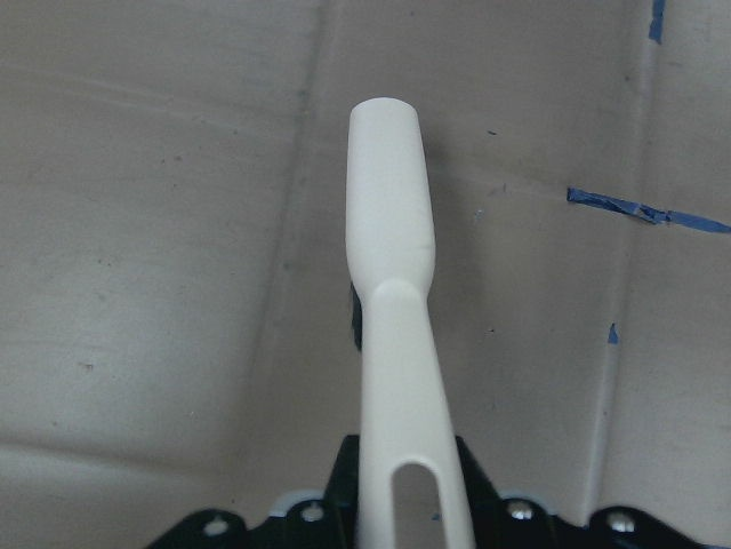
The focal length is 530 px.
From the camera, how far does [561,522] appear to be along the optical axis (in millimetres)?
113

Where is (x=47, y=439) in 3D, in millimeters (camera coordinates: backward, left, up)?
(-330, 200, -102)

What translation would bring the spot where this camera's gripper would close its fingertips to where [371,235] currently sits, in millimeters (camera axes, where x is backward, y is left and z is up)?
(-57, 11, 75)

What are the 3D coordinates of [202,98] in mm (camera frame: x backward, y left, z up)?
(-361, 113, 121)

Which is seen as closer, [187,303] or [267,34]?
[187,303]

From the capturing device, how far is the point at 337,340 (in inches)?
14.12

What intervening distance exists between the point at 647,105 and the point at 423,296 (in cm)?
31.7

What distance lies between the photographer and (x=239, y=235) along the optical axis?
35.6 centimetres

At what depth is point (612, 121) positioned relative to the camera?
1.310ft

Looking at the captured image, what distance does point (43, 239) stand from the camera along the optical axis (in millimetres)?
340

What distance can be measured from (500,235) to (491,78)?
0.116 meters

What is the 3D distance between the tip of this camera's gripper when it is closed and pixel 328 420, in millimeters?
200

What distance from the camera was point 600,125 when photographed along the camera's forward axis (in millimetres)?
398

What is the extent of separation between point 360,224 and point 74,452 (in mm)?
247

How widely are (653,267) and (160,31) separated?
39.0 cm

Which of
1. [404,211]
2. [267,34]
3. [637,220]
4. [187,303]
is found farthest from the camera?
[637,220]

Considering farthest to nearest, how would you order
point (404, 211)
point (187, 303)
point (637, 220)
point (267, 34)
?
point (637, 220), point (267, 34), point (187, 303), point (404, 211)

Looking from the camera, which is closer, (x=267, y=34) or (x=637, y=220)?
(x=267, y=34)

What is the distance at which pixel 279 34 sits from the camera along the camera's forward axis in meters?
0.371

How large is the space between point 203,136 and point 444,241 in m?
0.180

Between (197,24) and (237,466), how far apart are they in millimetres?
299

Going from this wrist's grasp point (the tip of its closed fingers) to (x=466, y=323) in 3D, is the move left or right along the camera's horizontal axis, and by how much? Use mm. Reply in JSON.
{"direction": "right", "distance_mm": 56}

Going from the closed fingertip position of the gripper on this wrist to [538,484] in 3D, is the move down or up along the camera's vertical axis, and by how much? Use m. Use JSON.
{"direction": "down", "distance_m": 0.087}

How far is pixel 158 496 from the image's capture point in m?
0.335

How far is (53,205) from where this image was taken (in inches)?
13.48

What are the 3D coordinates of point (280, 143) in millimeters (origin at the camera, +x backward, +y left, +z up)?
(-365, 61, 92)

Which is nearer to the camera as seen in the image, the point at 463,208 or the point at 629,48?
the point at 463,208
